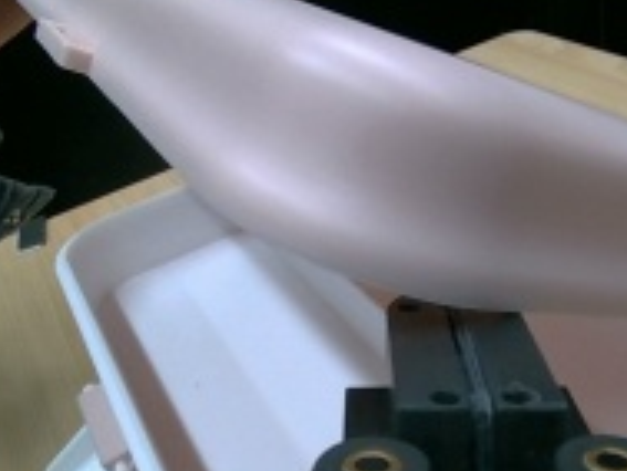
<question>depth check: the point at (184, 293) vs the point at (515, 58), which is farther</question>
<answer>Checking the point at (184, 293) against the point at (515, 58), the farther from the camera turns out to be the point at (515, 58).</answer>
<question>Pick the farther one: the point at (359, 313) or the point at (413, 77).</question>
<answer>Ranking the point at (359, 313) and the point at (413, 77) by depth, the farther comes out as the point at (359, 313).</answer>
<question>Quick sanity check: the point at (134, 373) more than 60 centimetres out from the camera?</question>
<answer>No.</answer>
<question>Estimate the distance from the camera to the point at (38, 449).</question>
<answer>Seen from the camera, the point at (38, 449) lies at a depth of 39.4 centimetres.</answer>
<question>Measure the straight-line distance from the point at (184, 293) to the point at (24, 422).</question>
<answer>The segment joining the point at (184, 293) and the point at (24, 422) has a length of 18.7 centimetres.</answer>
